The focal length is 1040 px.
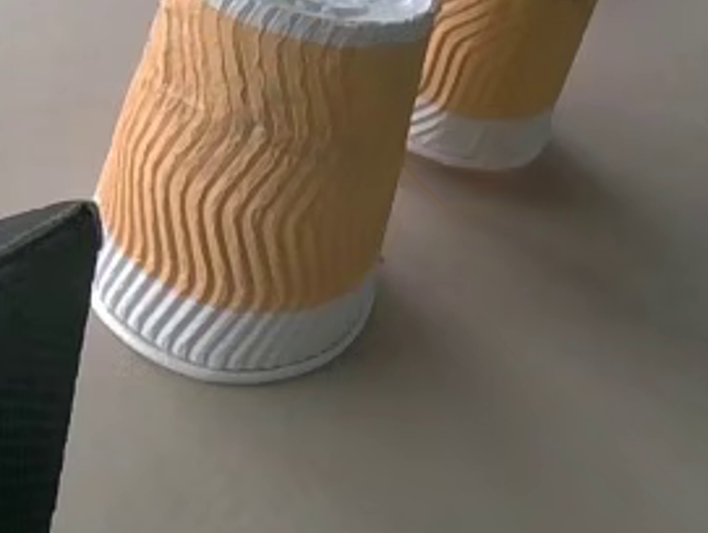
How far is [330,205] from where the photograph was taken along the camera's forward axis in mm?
211

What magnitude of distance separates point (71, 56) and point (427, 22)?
138mm

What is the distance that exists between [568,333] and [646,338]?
22 mm

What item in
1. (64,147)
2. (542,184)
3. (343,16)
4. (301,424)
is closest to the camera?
(343,16)

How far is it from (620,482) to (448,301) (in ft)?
0.20

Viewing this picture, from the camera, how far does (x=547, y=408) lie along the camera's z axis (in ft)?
0.80

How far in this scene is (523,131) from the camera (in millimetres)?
307

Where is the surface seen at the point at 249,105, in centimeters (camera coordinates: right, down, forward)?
(-2.0, -3.1, 19.4)

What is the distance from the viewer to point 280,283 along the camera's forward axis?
216mm

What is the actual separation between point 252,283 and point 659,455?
0.10 meters

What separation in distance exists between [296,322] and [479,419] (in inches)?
1.87

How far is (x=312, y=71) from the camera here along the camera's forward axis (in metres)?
0.19

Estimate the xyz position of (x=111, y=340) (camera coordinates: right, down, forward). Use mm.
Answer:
(-53, 16, 229)

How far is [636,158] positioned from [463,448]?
15.2cm

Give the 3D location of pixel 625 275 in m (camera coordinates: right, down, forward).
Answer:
(0.075, 0.002, 0.289)

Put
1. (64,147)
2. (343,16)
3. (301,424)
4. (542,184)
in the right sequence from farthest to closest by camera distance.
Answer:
(542,184) → (64,147) → (301,424) → (343,16)

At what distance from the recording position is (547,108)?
0.31 metres

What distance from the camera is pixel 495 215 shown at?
0.29 meters

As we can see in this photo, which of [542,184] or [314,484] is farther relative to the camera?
[542,184]

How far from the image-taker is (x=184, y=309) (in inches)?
8.58

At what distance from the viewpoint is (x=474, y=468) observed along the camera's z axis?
0.23 m

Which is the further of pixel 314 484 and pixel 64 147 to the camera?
pixel 64 147
